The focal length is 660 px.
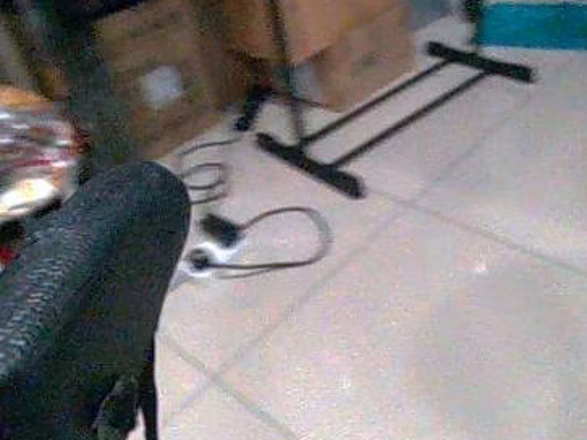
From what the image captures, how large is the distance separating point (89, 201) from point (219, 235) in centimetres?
125.2

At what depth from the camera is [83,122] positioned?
124.4cm

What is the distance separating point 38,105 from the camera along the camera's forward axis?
123.9 cm

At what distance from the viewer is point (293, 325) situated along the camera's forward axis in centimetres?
120.3

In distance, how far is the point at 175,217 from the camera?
0.10 metres

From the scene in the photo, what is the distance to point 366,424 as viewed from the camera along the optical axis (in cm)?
103.1

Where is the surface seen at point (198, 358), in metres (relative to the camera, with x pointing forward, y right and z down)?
(1.194, -0.162, 0.237)

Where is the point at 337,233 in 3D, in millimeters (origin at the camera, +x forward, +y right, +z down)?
(1365, 92, 27)

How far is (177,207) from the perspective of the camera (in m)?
0.10

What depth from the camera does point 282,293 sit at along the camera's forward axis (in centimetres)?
126.7

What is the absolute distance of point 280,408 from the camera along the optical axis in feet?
3.56

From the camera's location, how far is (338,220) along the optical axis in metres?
1.40

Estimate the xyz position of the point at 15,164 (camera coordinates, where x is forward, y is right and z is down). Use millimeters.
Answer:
(1207, -490, -101)
